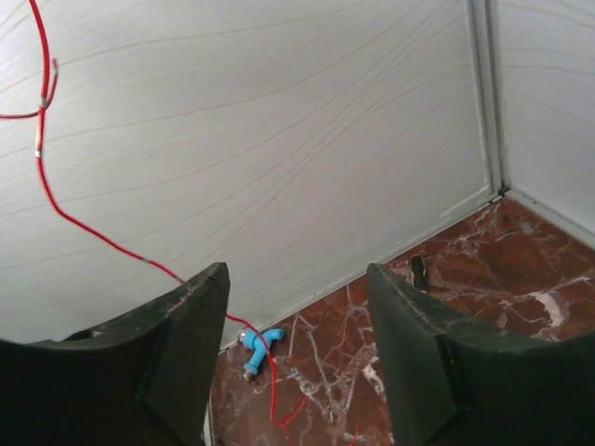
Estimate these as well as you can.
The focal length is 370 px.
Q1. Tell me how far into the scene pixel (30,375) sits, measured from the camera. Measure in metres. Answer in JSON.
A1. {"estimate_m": 0.042}

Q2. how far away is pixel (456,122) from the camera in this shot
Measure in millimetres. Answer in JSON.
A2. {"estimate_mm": 677}

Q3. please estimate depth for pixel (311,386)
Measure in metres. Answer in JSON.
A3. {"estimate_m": 0.611}

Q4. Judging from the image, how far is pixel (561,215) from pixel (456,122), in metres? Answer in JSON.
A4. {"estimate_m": 0.250}

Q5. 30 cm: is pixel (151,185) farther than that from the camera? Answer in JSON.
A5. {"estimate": true}

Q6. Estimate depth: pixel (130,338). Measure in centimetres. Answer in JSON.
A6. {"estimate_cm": 6.9}

